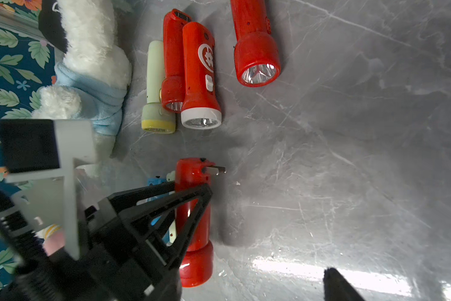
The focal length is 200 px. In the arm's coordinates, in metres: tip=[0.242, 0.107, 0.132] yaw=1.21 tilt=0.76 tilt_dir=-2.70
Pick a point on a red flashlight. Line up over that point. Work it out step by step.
Red flashlight: at (175, 18)
Spot straight below the gripper: (321, 224)
Offset right in the picture ≈ -0.174 m
Offset up in the picture ≈ 0.232 m
Picture right, in the arm's axes = (cos(yaw), sin(yaw)) = (cos(1.21), sin(1.21)) = (0.353, 0.936)
Picture up, in the arm's axes = (-sin(yaw), cos(yaw)) = (-0.936, 0.353)
Move = offset right * picture right + offset up * picture up = -0.174 * (0.353, 0.936) + 0.232 * (-0.936, 0.353) = (-0.279, -0.081) m
New position = tip + move = (0.242, 0.107) + (-0.279, -0.081) = (-0.037, 0.026) m
Distance to move = sqrt((-0.279)^2 + (-0.081)^2) = 0.291 m
Already lined up (within 0.02 m)? 0.291 >= 0.02, so no
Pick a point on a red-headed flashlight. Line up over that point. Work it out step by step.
Red-headed flashlight: at (200, 112)
Spot straight below the gripper: (321, 224)
Offset right in the picture ≈ -0.121 m
Offset up in the picture ≈ 0.108 m
Picture right, in the arm's axes = (cos(yaw), sin(yaw)) = (cos(1.21), sin(1.21)) = (0.353, 0.936)
Picture up, in the arm's axes = (-sin(yaw), cos(yaw)) = (-0.936, 0.353)
Move = offset right * picture right + offset up * picture up = -0.121 * (0.353, 0.936) + 0.108 * (-0.936, 0.353) = (-0.144, -0.075) m
New position = tip + move = (0.242, 0.107) + (-0.144, -0.075) = (0.098, 0.032) m
Distance to move = sqrt((-0.144)^2 + (-0.075)^2) = 0.162 m
Already lined up (within 0.02 m)? 0.162 >= 0.02, so no
